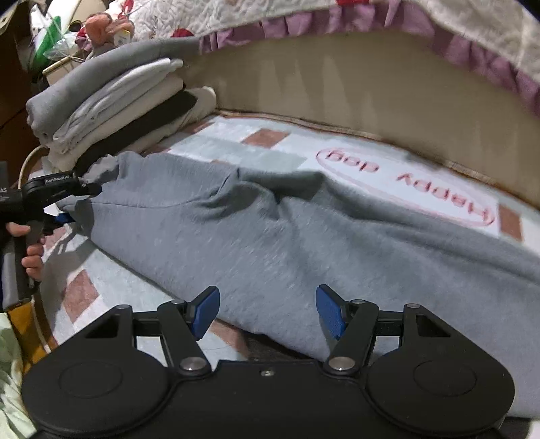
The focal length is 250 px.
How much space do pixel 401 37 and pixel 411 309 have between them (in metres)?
0.376

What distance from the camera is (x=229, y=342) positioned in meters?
0.188

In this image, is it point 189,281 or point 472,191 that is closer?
point 189,281

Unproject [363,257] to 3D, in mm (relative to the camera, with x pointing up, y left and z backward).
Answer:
(-20, -83, -202)

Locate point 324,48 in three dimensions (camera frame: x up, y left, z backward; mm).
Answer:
(313, -99, -330)

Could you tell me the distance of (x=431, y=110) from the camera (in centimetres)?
28.6

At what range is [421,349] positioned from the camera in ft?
0.184

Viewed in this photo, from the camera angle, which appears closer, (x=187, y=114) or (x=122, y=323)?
(x=122, y=323)

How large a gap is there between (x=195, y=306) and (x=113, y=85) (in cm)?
44.7

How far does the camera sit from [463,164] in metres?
0.296

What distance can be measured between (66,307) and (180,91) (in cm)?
49.1

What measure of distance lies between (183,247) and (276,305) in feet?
0.375

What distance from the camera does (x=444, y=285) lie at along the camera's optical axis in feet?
0.552

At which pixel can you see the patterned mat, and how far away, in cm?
(270,138), 42.1 cm

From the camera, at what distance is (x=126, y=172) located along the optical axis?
0.347m

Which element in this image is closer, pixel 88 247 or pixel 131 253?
pixel 131 253

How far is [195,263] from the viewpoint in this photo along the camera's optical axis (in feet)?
0.753

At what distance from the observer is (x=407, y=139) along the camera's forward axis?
34.8 cm
